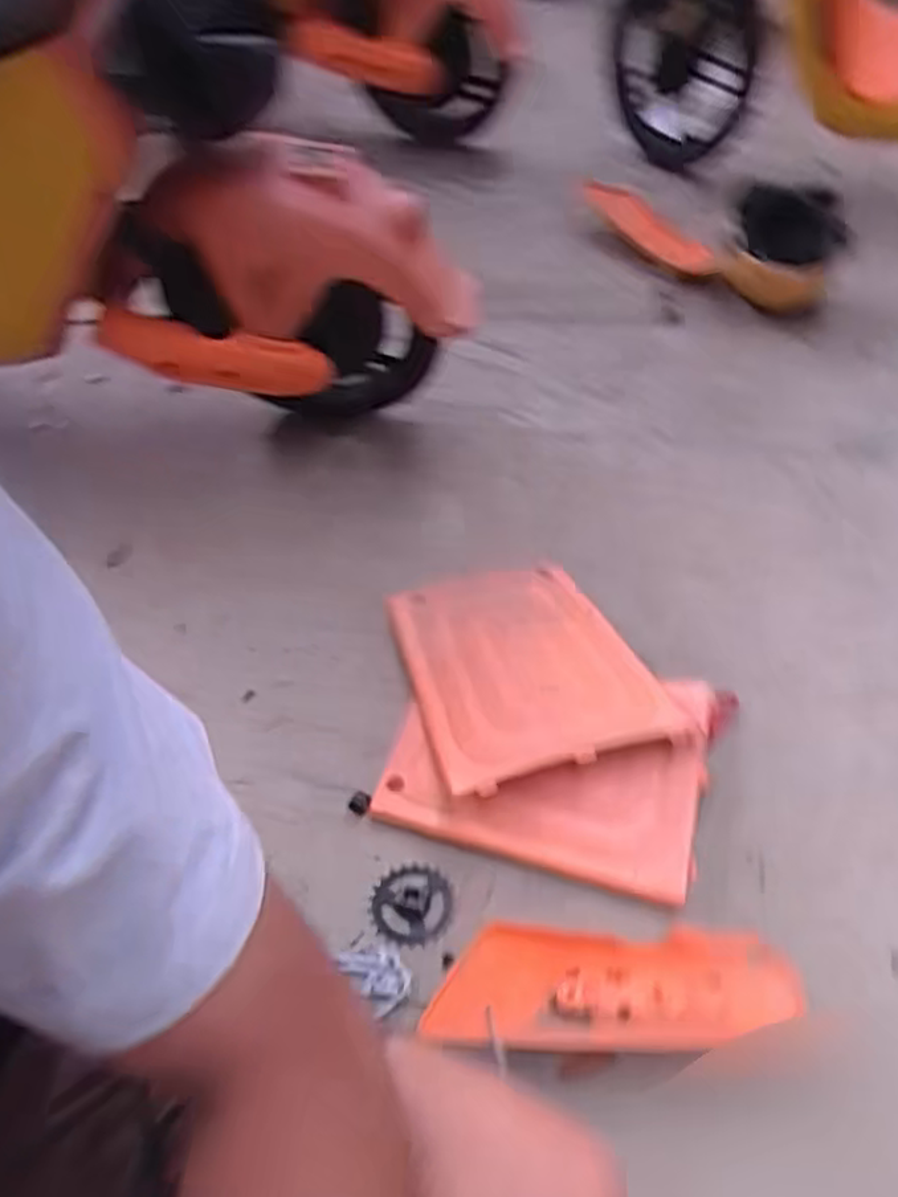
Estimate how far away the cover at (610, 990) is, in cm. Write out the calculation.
Opposite edges: (438, 985), (804, 995)
Physical size ≈ 33.9 cm
Size in pixels = √((804 − 438)² + (995 − 985)²) = 366 px
Focal length ≈ 860 px
Depth = focal length × physical size / size in pixels = 860 × 33.9 / 366 = 79.7 cm
